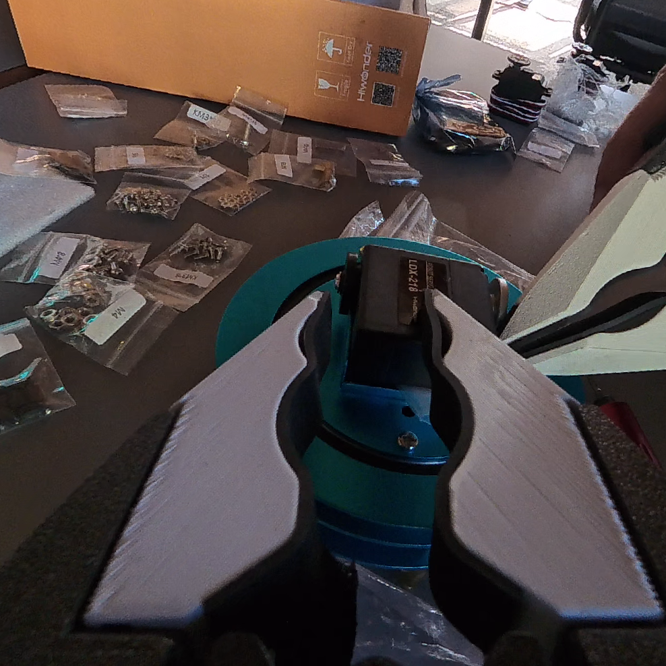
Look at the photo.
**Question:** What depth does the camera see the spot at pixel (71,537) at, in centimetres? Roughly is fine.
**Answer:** 7

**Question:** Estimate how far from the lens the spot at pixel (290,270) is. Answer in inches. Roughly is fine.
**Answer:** 8

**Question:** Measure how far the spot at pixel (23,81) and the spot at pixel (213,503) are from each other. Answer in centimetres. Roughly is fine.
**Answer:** 44

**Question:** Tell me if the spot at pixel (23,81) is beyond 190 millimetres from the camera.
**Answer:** yes

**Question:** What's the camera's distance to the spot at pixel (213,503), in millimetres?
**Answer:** 78

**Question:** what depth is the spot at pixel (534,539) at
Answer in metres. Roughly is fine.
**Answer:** 0.07

